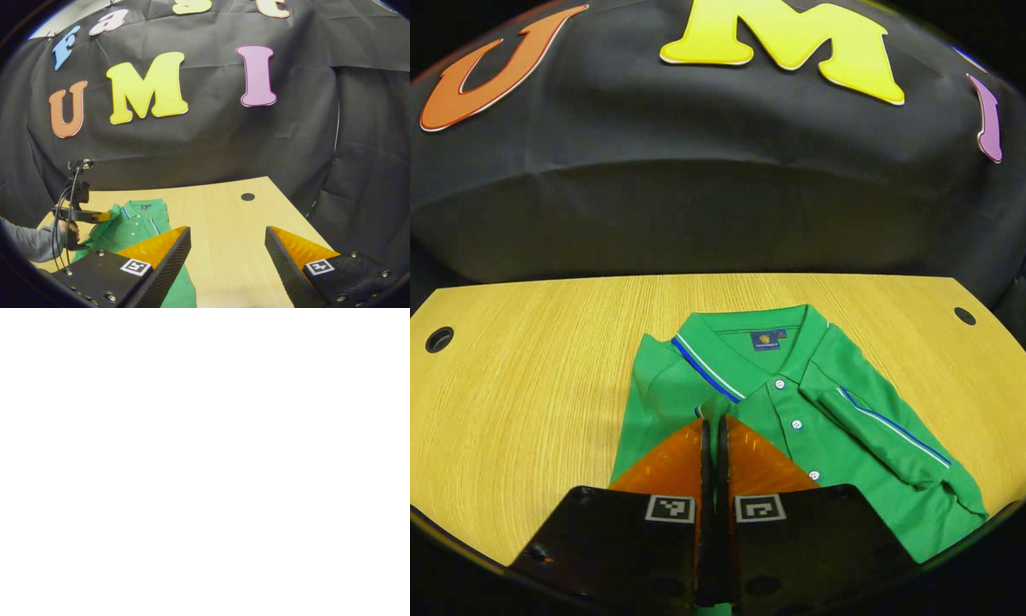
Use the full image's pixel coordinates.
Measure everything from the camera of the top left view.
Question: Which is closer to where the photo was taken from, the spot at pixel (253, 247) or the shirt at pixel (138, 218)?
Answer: The spot at pixel (253, 247)

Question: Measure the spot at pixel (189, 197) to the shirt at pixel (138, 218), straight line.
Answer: Approximately 23.9 centimetres

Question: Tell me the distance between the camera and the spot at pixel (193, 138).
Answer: Approximately 69.7 centimetres

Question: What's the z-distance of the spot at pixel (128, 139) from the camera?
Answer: Approximately 68.0 centimetres

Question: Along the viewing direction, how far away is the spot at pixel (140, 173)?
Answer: Approximately 73.9 centimetres

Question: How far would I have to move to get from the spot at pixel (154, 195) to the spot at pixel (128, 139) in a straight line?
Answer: Approximately 30.6 centimetres

